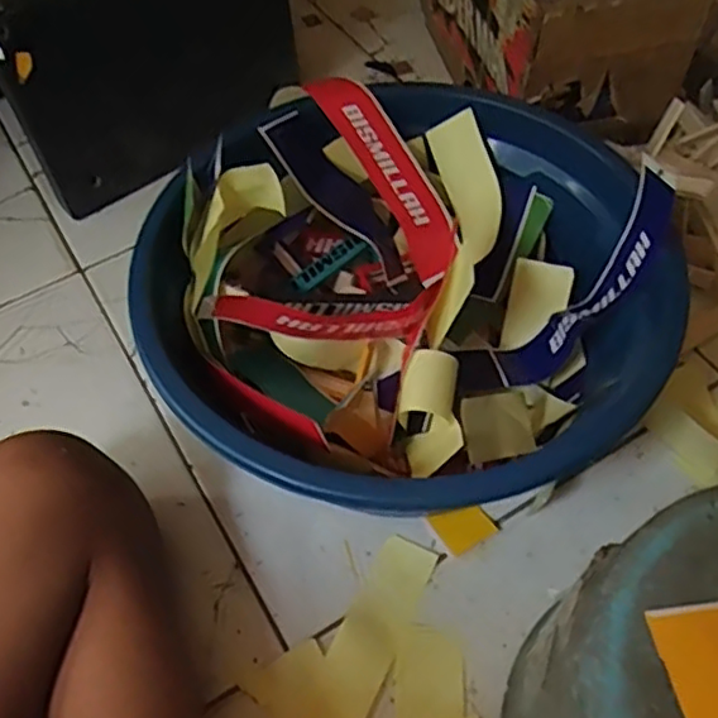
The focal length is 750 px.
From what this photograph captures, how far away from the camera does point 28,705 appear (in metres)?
0.409

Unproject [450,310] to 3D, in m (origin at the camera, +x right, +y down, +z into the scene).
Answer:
(0.059, -0.031, 0.482)

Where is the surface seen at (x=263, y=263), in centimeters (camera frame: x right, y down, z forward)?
(-7.2, -7.2, 56.5)

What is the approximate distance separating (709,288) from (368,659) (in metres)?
0.413

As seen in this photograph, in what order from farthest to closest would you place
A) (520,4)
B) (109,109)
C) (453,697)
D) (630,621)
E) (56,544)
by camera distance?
(109,109) > (520,4) > (453,697) > (56,544) > (630,621)

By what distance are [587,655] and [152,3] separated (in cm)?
61.2

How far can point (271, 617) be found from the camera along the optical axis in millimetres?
500

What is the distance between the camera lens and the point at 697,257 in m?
0.624

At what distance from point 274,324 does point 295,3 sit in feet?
1.878

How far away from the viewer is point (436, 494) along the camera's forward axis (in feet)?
1.343

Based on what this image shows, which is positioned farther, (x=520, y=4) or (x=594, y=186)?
(x=520, y=4)

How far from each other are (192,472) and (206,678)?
0.151 m

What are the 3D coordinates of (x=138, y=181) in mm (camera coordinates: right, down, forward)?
(-212, -171, 720)

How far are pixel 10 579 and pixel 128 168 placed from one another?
16.76 inches

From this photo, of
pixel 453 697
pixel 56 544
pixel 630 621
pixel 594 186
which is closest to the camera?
pixel 630 621

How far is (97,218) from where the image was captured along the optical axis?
28.25 inches

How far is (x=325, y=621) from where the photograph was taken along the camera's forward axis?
0.498 metres

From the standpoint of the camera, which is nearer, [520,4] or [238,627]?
[238,627]

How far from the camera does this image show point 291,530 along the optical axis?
0.635 meters

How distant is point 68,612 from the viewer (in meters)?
0.424

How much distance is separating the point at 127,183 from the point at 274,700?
0.487m

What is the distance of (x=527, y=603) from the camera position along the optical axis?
0.498 meters

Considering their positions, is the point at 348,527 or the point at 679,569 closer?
the point at 679,569
